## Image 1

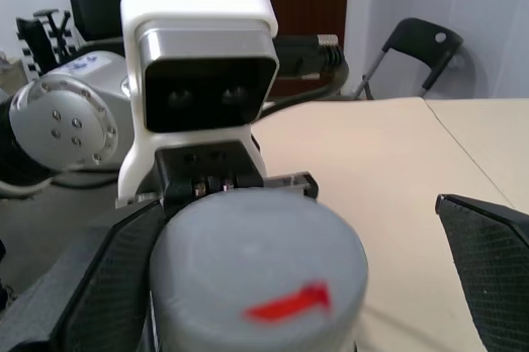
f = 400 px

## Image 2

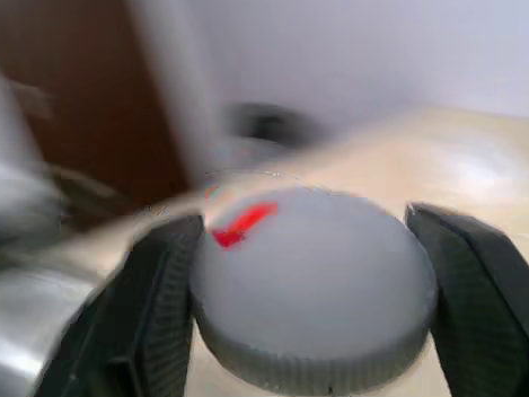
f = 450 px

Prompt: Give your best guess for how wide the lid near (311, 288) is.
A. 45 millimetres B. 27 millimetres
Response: A

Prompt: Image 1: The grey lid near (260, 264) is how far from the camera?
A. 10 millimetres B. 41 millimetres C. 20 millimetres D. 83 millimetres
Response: D

